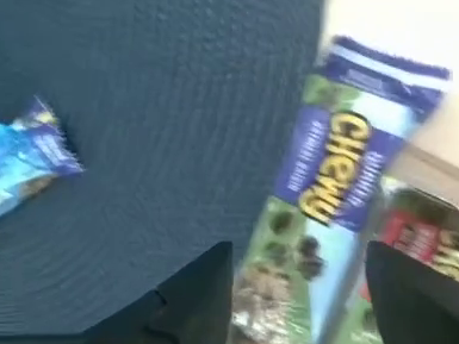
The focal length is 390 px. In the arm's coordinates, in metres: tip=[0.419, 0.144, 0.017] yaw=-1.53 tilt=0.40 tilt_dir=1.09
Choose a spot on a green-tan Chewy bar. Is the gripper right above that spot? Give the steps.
Green-tan Chewy bar: pixel (328, 188)
Where the gripper would land: (314, 240)
Offset right in the picture ~ 0.004 m
Offset up in the picture ~ 0.017 m
Picture right, in the arm's axes = (cos(yaw), sin(yaw)) = (cos(-1.53), sin(-1.53)) = (0.041, -0.999)
Picture up, in the arm's axes = (-sin(yaw), cos(yaw)) = (0.999, 0.041)
Move = offset right * picture right + offset up * picture up = 0.004 * (0.041, -0.999) + 0.017 * (0.999, 0.041) = (0.017, -0.003) m
Target = tip + move = (0.419, 0.144) + (0.017, -0.003) = (0.436, 0.141) m
Distance to move = sqrt(0.017**2 + (-0.003)**2) = 0.017 m
Lined up (within 0.02 m)? 0.017 < 0.02, so yes
